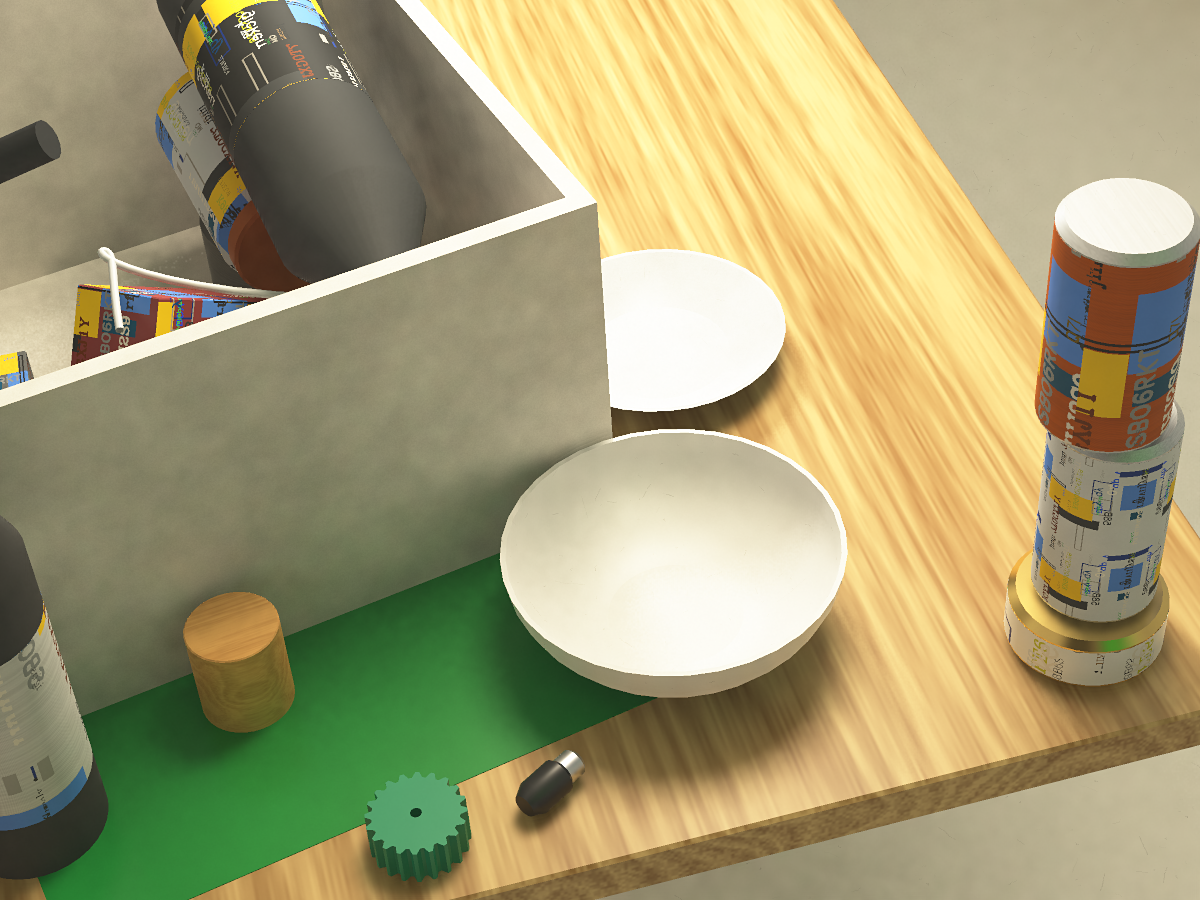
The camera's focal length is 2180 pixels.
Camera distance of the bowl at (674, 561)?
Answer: approx. 4.0 ft
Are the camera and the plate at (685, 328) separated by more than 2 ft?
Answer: yep
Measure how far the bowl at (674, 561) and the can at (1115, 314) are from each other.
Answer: approx. 1.1 ft
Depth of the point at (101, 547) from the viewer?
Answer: approx. 3.6 ft
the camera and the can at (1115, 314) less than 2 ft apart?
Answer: nope
